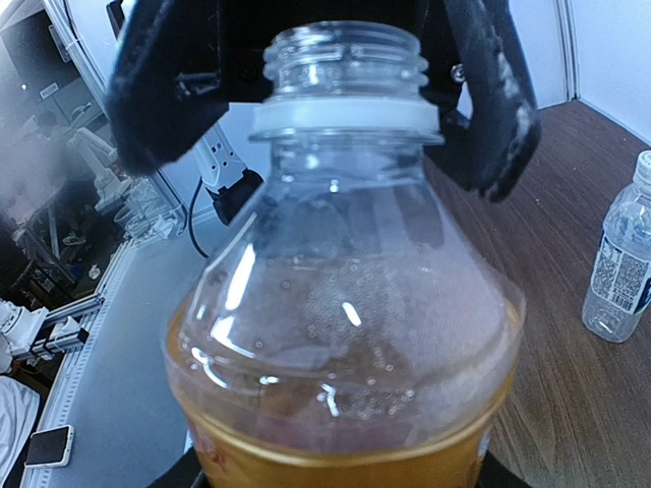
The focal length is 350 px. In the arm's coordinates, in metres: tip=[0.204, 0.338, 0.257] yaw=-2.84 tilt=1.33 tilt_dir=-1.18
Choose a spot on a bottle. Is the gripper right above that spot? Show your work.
Bottle: pixel (617, 297)
Going straight down, the gripper lands at: (335, 426)
Gap right in the picture ≈ 0.207 m
Gap up in the picture ≈ 0.109 m
Picture right, in the arm's axes = (cos(yaw), sin(yaw)) = (cos(-2.84), sin(-2.84)) = (-0.955, -0.297)
Picture up, in the arm's axes = (-sin(yaw), cos(yaw)) = (0.297, -0.955)
Move = gap right × picture right + gap up × picture up = 0.207 × (-0.955, -0.297) + 0.109 × (0.297, -0.955) = (-0.165, -0.166) m
Goal = tip + move = (0.204, 0.338) + (-0.165, -0.166) = (0.039, 0.172) m
Length of the move = √((-0.165)² + (-0.166)²) = 0.234 m
Lined up (within 0.02 m)? 0.234 ≥ 0.02, so no
